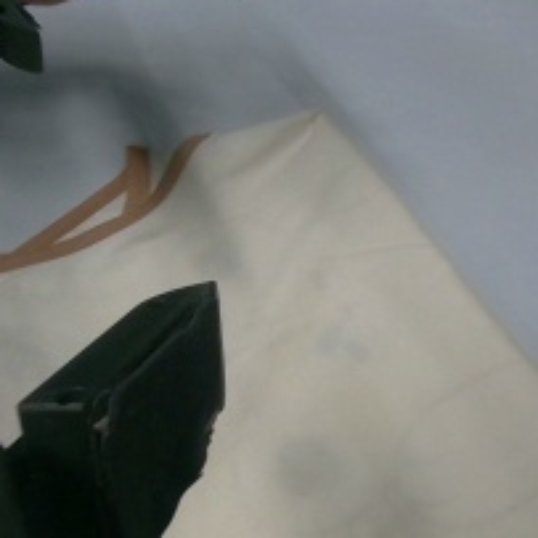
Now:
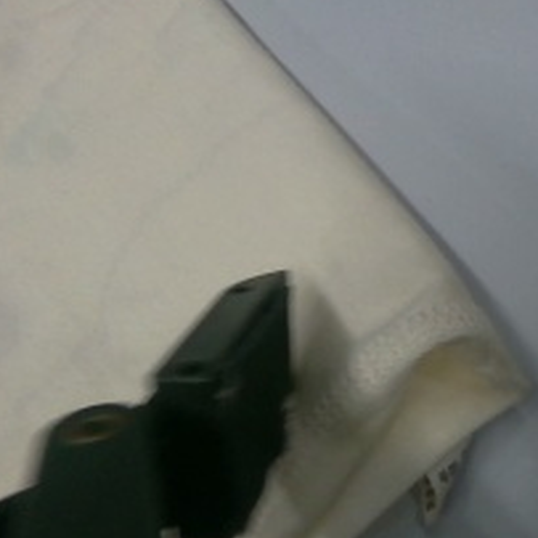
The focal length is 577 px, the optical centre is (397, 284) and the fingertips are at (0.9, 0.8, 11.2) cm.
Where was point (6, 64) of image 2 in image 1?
[316, 285]
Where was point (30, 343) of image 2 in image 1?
[351, 481]
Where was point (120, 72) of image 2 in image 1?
[397, 309]
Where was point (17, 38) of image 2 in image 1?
[321, 267]
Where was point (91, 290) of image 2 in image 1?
[388, 453]
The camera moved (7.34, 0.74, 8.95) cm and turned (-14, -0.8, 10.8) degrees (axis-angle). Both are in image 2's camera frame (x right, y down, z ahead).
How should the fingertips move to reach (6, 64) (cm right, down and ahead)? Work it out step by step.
Same point in image 1: (316, 285)
Lens distortion: small
Corrected for the turn = (316, 285) rotated by (14, 0.8, -10.8) degrees = (310, 157)
Disparity in x = 310 - 6 = 304 px
Pixels from centre = 310 - 397 = -87 px
Depth = (focal length * move right - pixels from centre * move ahead) / disparity = (577 * 7.34 - (-87) * 8.95) / 304 = (4235.18 - (-778.65)) / 304 = 5013.83 / 304 = 16.5 cm
Right of the camera: about -11.3 cm
Down from the camera: about -6.4 cm
From the fingertips = (right, down, depth) - fingertips = (-11.3, -6.4, 16.5) - (0.9, 0.8, 11.2) = (-12.2, -7.2, 5.3) cm
Between the fingers? no
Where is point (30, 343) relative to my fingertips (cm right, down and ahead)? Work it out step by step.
Same point in image 1: (351, 481)
Lens distortion: small
Corrected for the turn = (351, 481) rotated by (14, 0.8, -10.8) degrees = (384, 338)
Disparity in x = 384 - 30 = 354 px
Pixels from centre = 384 - 397 = -13 px
Depth = (focal length * move right - pixels from centre * move ahead) / disparity = (577 * 7.34 - (-13) * 8.95) / 354 = (4235.18 - (-116.35)) / 354 = 4351.53 / 354 = 12.3 cm
Right of the camera = (x - centre x) * depth / focal length = (30 - 397) * 12.3 / 577 = -7.8 cm
Down from the camera = (y - centre y) * depth / focal length = (343 - 284) * 12.3 / 577 = 1.3 cm
From the fingertips = (right, down, depth) - fingertips = (-7.8, 1.3, 12.3) - (0.9, 0.8, 11.2) = (-8.7, 0.5, 1.1) cm
Between the fingers? no
